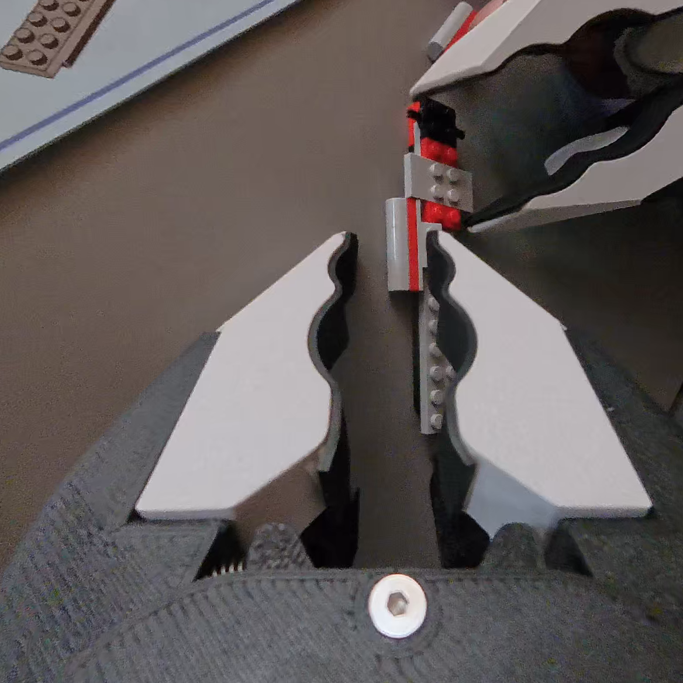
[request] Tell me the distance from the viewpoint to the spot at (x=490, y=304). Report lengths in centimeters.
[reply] around 10cm
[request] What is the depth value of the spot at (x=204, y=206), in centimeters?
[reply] around 13cm
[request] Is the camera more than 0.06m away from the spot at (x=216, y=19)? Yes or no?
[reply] yes
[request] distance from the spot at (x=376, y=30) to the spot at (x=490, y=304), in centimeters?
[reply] around 13cm
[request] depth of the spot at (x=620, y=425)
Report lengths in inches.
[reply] around 3in
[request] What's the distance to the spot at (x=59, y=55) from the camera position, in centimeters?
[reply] around 11cm
